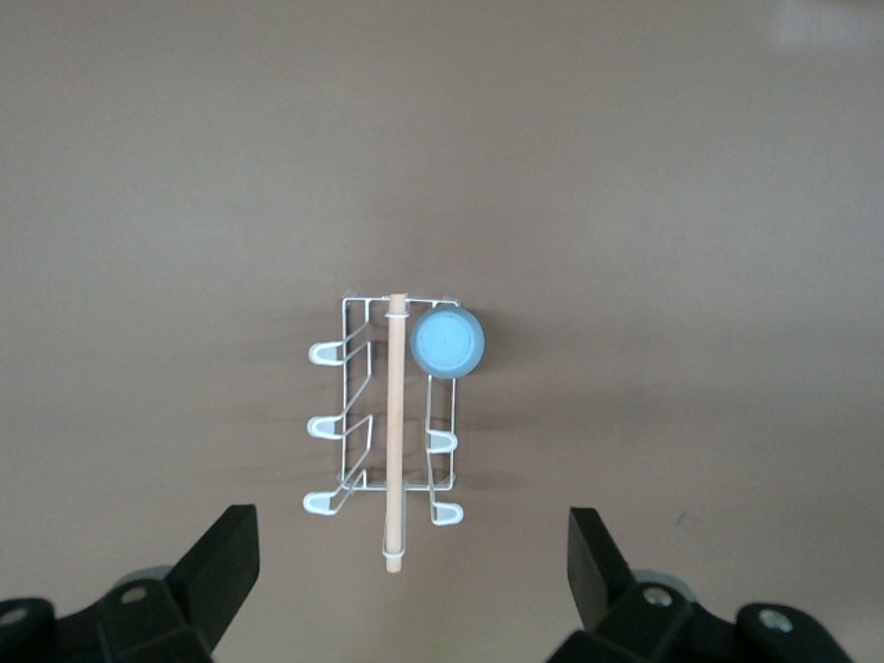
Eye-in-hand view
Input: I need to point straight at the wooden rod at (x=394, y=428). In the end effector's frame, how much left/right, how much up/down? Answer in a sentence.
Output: In the gripper's frame, pointing the fingers straight at the wooden rod at (x=394, y=428) calls for a shift of 35 mm left and 43 mm down.
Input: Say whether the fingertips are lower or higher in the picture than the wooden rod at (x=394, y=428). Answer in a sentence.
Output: In the picture, the fingertips appear lower than the wooden rod at (x=394, y=428).
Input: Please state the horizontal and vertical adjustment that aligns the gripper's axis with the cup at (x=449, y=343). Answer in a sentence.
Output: The alignment correction needed for the cup at (x=449, y=343) in the gripper's frame is 13 mm right and 30 mm up.
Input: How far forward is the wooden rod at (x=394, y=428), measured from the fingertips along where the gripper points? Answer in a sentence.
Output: Only counting the approach direction, the wooden rod at (x=394, y=428) is forward of the fingertip plane by 296 mm.
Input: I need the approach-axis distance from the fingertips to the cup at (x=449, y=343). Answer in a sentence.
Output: The cup at (x=449, y=343) lies ahead of the gripper tips, along the gripper axis, by 310 mm.
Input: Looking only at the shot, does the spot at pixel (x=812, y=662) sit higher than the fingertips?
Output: No.
